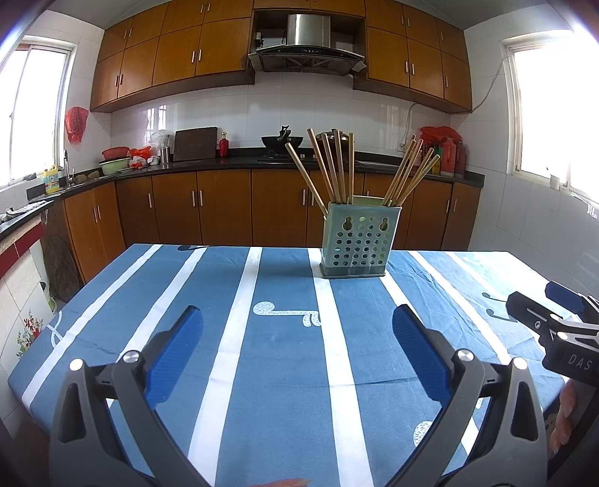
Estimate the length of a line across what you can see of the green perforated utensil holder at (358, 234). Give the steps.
Actual size ~ 15.3 cm
Edges: (356, 277), (364, 196)
Size in pixels = sqrt((364 - 356)**2 + (277 - 196)**2) = 81 px
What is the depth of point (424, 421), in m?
0.155
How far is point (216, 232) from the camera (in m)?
1.554
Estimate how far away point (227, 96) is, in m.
1.655
